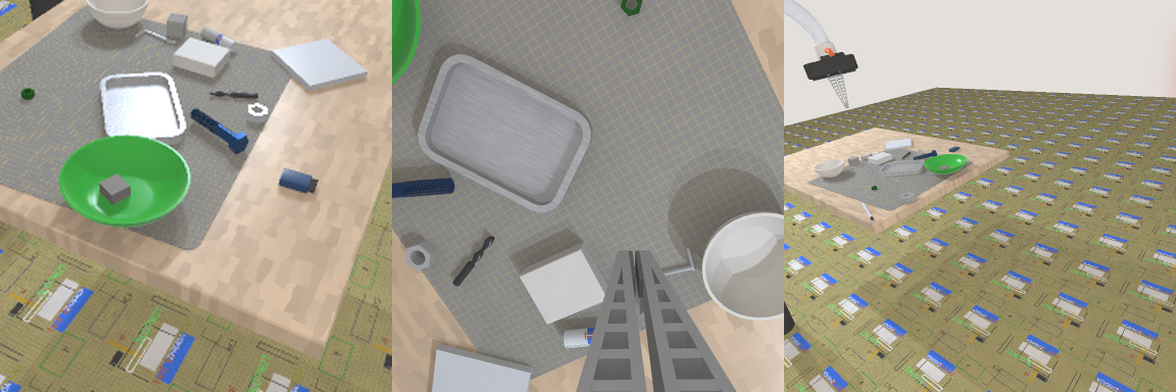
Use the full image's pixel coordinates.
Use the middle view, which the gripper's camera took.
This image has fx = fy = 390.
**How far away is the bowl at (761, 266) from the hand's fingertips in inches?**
11.1 inches

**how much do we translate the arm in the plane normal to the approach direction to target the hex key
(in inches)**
right: 2.7 inches, then down: 5.7 inches

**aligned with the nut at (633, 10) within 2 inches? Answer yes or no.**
no

